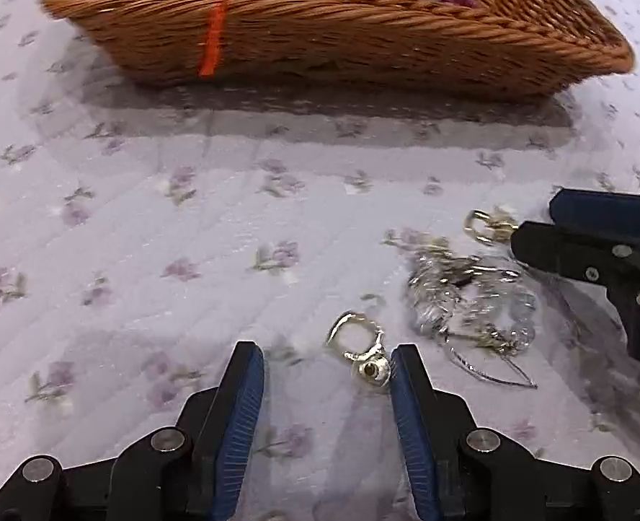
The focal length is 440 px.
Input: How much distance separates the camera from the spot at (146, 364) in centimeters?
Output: 11.8cm
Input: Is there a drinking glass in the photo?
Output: No, there isn't.
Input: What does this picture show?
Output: Black and blue gripper fingers are near some small jewellery on a white floral cloth, with a brown woven basket behind.
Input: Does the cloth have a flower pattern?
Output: Yes, it does.
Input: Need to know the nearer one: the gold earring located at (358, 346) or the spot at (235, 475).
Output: the spot at (235, 475)
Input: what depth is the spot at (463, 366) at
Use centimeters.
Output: 13.4cm
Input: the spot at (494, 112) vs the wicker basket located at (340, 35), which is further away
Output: the spot at (494, 112)
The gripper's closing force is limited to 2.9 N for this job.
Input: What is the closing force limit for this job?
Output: The closing force limit is 2.9 N.
